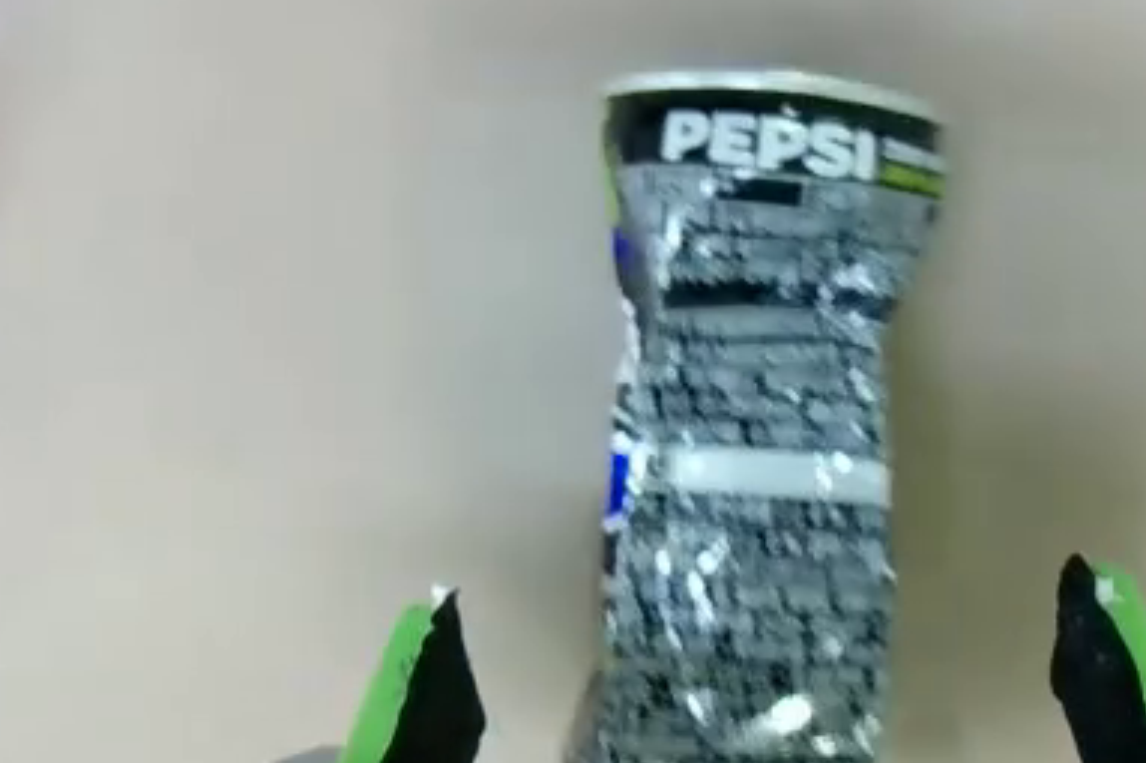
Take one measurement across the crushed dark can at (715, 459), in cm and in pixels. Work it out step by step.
Physical size ≈ 3.9 cm
Edge pixels: (612, 453), (886, 470)
Size in the image = √((886 - 612)² + (470 - 453)²) = 275 px
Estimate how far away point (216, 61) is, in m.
0.200
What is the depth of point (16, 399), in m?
0.217
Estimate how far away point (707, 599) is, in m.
0.150
